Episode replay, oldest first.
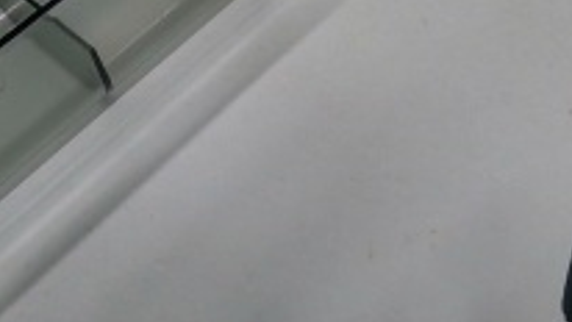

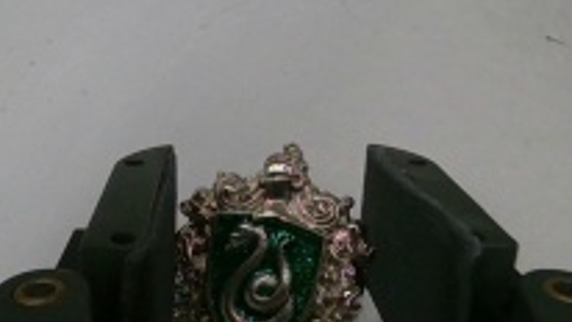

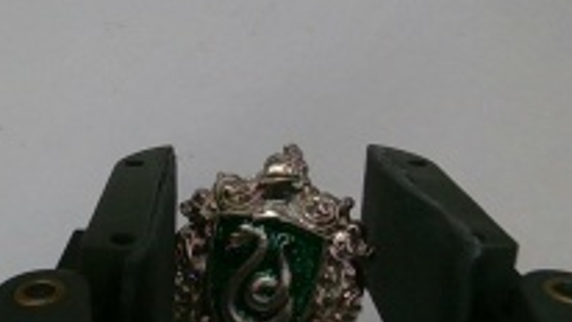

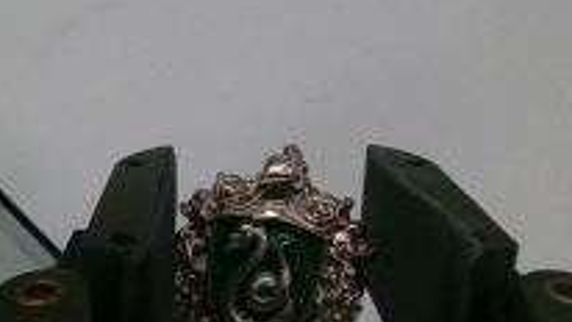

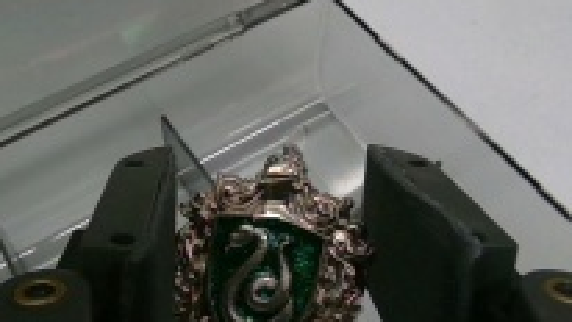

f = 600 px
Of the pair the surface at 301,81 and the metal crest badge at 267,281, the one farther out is the surface at 301,81.
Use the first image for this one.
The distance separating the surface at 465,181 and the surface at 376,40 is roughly 4.9 cm.
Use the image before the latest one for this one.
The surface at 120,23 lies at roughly 23.3 cm from the camera.
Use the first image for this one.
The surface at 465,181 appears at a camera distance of 15.3 cm.
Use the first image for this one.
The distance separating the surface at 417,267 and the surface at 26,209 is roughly 10.0 cm.
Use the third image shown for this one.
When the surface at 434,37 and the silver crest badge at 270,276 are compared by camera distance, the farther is the surface at 434,37.
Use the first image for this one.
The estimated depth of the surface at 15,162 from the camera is 14.8 cm.
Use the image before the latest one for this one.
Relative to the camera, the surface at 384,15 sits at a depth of 23.7 cm.
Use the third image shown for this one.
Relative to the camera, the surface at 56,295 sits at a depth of 6.8 cm.
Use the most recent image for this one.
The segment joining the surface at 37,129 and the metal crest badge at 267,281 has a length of 10.5 cm.
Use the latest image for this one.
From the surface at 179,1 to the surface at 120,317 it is 18.9 cm.
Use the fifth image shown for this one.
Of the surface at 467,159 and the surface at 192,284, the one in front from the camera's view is the surface at 192,284.
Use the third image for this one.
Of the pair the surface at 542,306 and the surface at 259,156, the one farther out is the surface at 259,156.
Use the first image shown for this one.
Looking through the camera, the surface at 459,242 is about 14.5 cm away.
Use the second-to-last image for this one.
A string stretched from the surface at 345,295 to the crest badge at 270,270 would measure 1.2 cm.
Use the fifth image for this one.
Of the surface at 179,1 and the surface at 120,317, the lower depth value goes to the surface at 120,317.
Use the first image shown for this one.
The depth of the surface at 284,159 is 15.7 cm.
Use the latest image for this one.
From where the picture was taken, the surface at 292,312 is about 8.7 cm away.
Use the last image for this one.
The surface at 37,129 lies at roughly 16.4 cm from the camera.
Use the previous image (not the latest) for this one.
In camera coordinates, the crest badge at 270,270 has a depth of 8.9 cm.
